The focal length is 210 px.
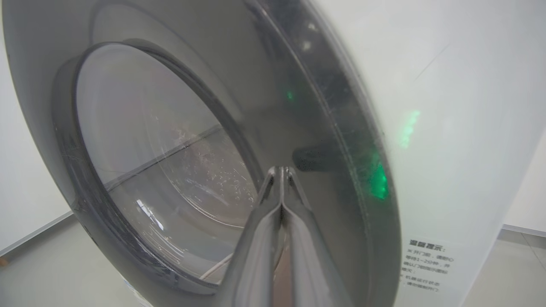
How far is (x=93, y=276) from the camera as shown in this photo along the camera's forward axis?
0.624 m

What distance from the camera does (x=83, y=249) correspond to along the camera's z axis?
2.387ft

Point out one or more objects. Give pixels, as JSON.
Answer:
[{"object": "sticker", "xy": [429, 266]}]

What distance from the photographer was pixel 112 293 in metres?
0.570

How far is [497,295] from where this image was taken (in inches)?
18.16
